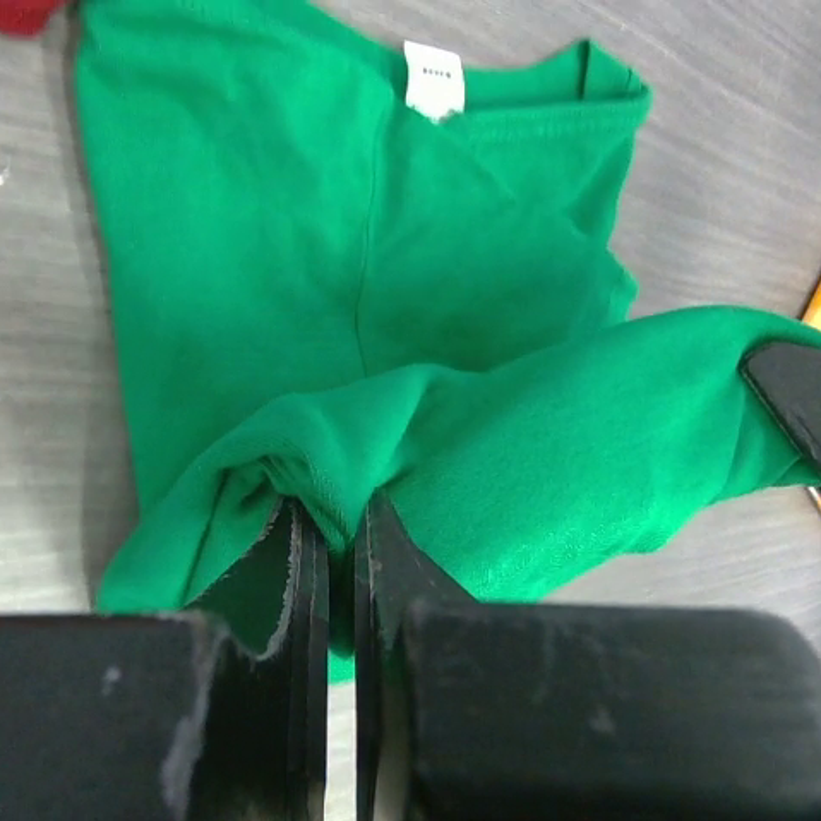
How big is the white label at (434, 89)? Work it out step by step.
Real span: about 2.4 cm
Edges: (432, 47), (437, 120)
Span in the image = sqrt((437 - 432)^2 + (120 - 47)^2) = 73 px
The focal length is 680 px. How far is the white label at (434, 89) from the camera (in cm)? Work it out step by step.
Depth = focal length * real span / span in the image = 680 * 2.4 / 73 = 22.4 cm
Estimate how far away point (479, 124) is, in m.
0.24
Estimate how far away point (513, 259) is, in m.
0.26
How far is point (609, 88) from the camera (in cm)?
28.1
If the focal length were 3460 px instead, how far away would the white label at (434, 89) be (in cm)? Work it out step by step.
Depth = focal length * real span / span in the image = 3460 * 2.4 / 73 = 113.8 cm
